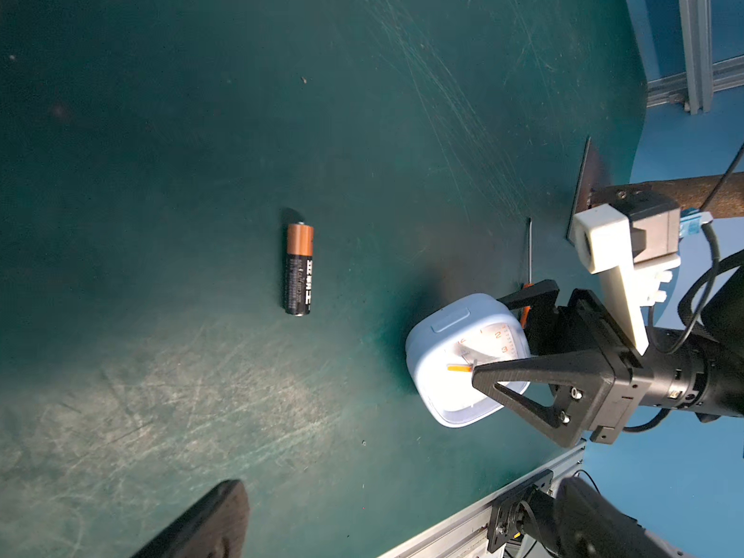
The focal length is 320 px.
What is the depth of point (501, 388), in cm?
21.3
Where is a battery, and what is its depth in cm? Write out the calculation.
Position in the image: (298, 268)
Opposite edges: (297, 315), (300, 222)
Span in pixels = sqrt((300 - 297)^2 + (315 - 222)^2) = 93 px
Real span: about 5.0 cm
Depth = focal length * real span / span in pixels = 320 * 5.0 / 93 = 17.2 cm
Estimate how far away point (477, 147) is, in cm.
28.7
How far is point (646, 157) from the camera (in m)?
0.632
